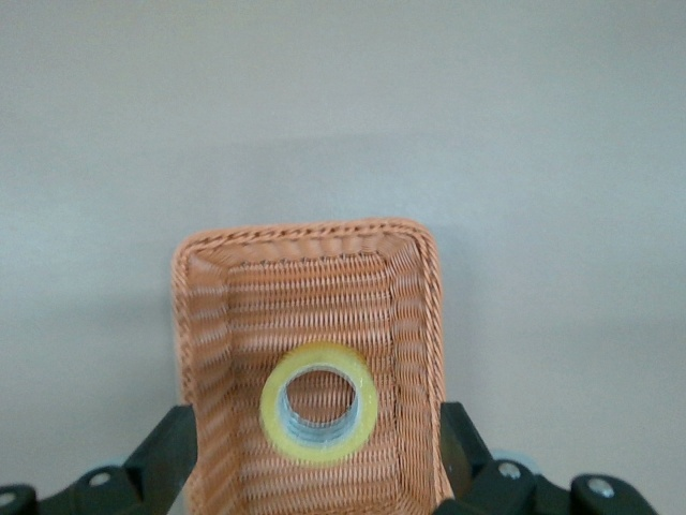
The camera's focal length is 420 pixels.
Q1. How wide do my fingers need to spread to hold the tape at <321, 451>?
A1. The tape at <321, 451>: about 11.6 centimetres.

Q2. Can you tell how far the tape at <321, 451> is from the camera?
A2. Roughly 40.2 centimetres from the viewpoint.

